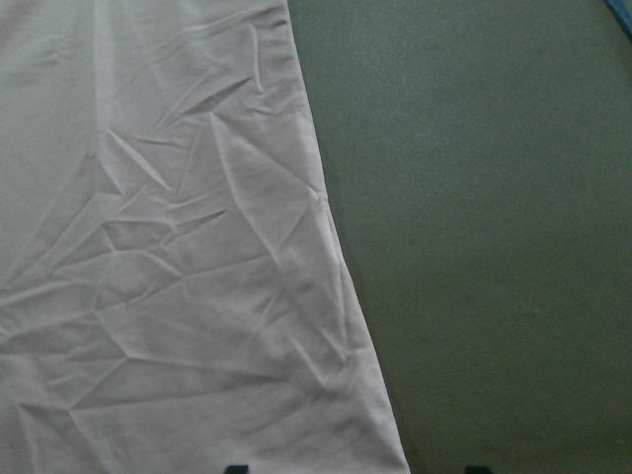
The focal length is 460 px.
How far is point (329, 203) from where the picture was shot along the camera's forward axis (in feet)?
0.693

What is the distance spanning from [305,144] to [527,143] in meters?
0.103

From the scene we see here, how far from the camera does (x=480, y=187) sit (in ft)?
0.670

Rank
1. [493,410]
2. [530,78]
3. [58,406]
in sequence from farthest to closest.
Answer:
[530,78] → [58,406] → [493,410]

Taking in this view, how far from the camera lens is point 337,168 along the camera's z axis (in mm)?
217

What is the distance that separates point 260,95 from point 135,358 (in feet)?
0.461

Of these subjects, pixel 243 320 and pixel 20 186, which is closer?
pixel 243 320

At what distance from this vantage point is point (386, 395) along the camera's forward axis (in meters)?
0.180

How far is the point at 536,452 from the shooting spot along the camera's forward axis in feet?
0.549

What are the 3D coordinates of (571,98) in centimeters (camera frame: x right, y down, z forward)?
(11.9, -6.4, 21.3)

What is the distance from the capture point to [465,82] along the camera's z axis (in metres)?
0.223

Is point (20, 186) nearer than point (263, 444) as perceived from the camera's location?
No

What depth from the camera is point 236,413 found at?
18.6 centimetres

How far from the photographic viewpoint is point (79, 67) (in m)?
0.258

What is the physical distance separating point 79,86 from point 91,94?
0.010 m

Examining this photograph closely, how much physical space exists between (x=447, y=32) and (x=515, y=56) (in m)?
0.036

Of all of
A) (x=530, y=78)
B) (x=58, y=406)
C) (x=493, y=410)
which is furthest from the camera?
(x=530, y=78)

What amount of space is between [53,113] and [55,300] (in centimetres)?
10.7

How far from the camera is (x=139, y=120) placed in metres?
0.240

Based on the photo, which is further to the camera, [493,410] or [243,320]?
[243,320]

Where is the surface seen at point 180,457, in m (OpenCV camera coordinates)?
(-0.055, 0.089, 0.183)

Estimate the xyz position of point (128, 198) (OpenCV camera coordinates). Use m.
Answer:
(-0.093, -0.018, 0.226)
